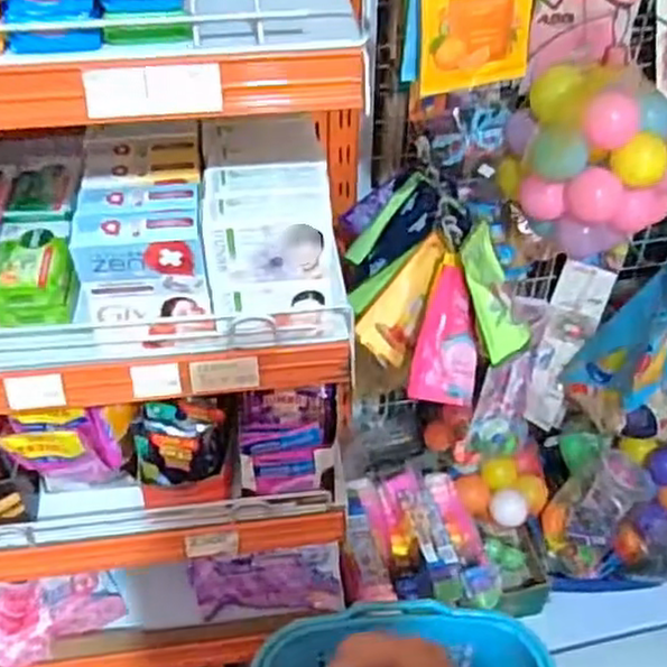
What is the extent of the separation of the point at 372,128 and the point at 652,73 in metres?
0.358

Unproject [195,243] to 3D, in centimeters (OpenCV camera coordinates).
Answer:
(-9.8, -6.4, 55.5)

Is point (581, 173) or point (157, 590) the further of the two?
point (157, 590)

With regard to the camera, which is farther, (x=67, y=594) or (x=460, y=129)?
(x=67, y=594)

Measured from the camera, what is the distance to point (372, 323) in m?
0.799

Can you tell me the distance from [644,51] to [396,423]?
0.670m

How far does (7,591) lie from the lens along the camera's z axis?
970 millimetres

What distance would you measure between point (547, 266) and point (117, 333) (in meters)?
0.779

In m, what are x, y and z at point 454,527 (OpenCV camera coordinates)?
(0.189, 0.302, 1.238)

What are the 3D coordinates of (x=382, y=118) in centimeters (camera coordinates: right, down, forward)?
(6.2, -27.2, 98.0)

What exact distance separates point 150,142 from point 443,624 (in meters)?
0.532

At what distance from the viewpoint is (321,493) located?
0.805 meters

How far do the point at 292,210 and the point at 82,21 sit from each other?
188 millimetres

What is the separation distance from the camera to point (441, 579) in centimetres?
118.2

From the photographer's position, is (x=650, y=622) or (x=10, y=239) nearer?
(x=10, y=239)

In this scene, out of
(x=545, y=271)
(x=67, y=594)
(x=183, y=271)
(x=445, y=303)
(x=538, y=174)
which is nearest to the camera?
(x=183, y=271)

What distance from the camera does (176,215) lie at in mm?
559

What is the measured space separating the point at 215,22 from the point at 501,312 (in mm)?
461

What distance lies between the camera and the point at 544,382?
4.298 feet

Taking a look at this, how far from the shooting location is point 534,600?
1.269m

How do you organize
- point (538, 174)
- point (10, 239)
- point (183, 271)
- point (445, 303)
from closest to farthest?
point (183, 271), point (10, 239), point (445, 303), point (538, 174)

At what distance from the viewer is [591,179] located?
84.0 cm

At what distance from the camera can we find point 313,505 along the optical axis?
0.815 metres
